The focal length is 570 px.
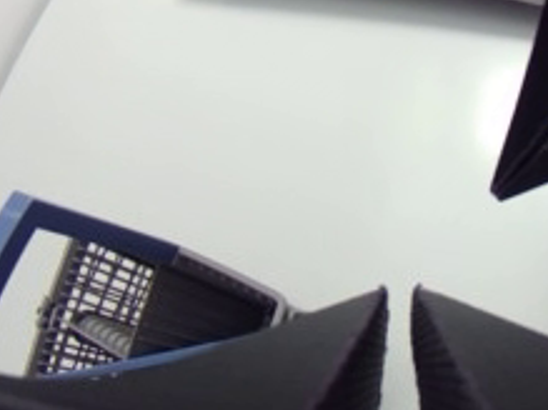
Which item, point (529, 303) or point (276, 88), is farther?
point (276, 88)

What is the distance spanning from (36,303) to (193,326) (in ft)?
0.863

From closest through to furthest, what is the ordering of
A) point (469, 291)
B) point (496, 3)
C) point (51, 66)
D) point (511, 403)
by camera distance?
point (511, 403), point (469, 291), point (496, 3), point (51, 66)

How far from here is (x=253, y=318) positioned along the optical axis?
1.113ft

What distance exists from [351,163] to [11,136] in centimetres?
42.9

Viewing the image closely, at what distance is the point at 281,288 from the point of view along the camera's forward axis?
0.375 meters

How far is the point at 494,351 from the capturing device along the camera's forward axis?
0.065 meters

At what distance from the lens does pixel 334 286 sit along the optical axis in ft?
1.174

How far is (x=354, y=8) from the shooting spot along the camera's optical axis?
43.1cm

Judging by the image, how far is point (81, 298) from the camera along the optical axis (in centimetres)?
32.7

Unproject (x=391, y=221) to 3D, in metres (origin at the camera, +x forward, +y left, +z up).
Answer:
(0.354, -0.074, -0.011)

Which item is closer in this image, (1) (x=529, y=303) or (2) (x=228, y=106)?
(1) (x=529, y=303)

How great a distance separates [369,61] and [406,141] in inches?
3.02

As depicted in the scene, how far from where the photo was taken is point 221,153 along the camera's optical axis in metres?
0.441

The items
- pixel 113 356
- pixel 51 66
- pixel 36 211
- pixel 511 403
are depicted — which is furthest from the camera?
pixel 51 66

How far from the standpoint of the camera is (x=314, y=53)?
432 millimetres

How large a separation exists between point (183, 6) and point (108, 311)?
321 millimetres

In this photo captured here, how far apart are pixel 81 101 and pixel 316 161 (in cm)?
29.3

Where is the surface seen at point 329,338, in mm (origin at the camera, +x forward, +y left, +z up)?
(75, -7, -18)

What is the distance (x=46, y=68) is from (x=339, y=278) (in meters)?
0.458

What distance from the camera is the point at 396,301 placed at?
1.103 feet

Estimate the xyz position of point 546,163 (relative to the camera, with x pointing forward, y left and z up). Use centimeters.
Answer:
(13.4, -7.0, 1.0)
